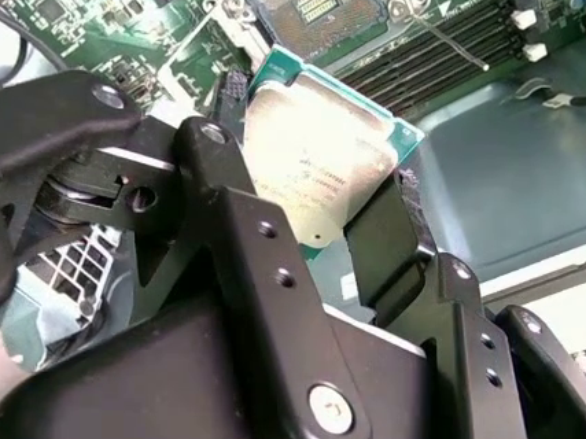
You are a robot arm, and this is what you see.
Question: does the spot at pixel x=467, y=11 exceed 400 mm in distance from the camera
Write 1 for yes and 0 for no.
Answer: 0

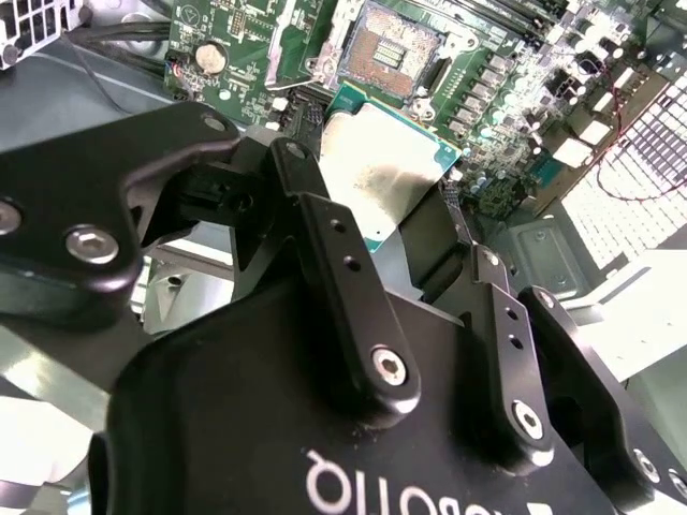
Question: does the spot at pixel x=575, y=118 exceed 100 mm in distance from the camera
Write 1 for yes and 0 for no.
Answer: 1

